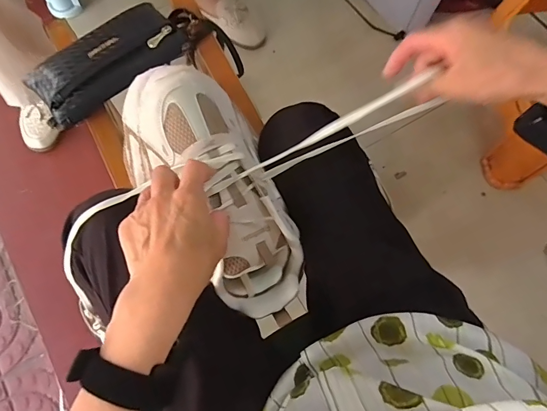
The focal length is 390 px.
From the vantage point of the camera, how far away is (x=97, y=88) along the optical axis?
1.700ft

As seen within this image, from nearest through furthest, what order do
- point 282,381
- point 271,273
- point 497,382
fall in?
point 497,382
point 282,381
point 271,273

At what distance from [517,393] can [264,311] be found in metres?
0.232

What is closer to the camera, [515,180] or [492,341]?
[492,341]

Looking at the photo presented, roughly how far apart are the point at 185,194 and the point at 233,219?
0.078 metres

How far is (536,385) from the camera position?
1.088 ft

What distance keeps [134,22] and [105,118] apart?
14.2 cm

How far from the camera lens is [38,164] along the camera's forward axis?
2.808 ft

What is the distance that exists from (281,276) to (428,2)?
0.786 m

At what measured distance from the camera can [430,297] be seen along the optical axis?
416 mm

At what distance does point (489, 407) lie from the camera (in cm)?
27.2

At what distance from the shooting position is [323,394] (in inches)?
13.09

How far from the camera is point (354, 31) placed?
967mm

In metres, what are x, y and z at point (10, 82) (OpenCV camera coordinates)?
(-0.447, -0.209, 0.669)

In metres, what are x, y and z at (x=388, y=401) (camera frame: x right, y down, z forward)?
(0.091, 0.155, 0.312)

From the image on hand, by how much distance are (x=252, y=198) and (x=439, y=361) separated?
0.740ft

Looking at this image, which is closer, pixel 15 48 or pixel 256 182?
pixel 256 182

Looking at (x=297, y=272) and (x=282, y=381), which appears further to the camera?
(x=297, y=272)

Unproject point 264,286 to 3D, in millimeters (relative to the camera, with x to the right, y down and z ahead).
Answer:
(-10, 88, 426)

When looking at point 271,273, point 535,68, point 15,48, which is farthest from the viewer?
point 15,48

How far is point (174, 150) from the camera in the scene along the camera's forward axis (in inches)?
15.64

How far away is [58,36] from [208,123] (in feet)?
1.189

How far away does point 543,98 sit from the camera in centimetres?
30.1
